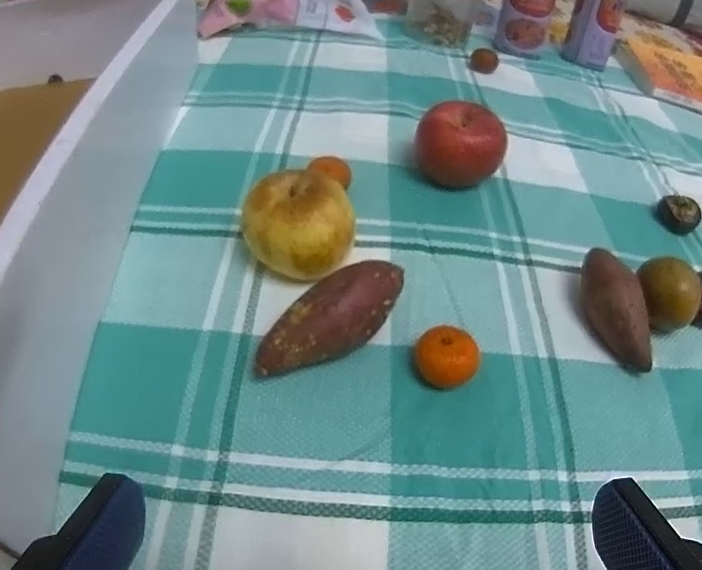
Find a yellow apple. Give the pixel, then the depth in centimeters. -> (298, 224), 29.4 centimeters
What's the z-distance of the green checked tablecloth at (373, 447) from the camera? -> I'd estimate 25.2 centimeters.
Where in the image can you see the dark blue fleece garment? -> This image doesn't seem to have a dark blue fleece garment in it.
Find the red apple. Give the pixel, then the depth in centimeters. -> (459, 144), 36.9 centimeters
Could you check which is nearer to the camera, the brown-green round fruit or the spot at (533, 16)? -> That would be the brown-green round fruit.
